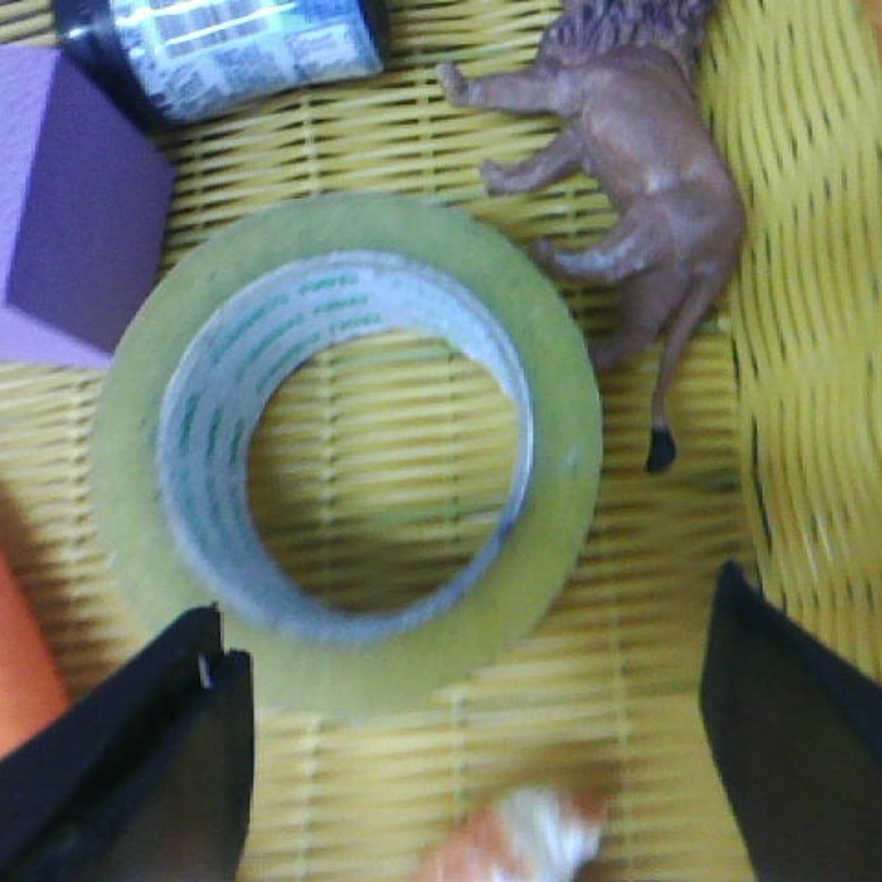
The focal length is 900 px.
Operator: Direction check: does moving the tape at <305, 276> to the purple box at <21, 197> mean going left or right in the image?
Robot: left
Operator: From the gripper's fingertips, is the yellow basket at <846, 469> at most 30 centimeters away in a straight line?
Robot: yes
Operator: in the picture, is the purple box at <21, 197> down or up relative to the yellow basket at <846, 469>?
Robot: up
Operator: Judging by the image, which way, down or up, should the tape at <305, 276> go to reach the yellow basket at <846, 469>?
Robot: down
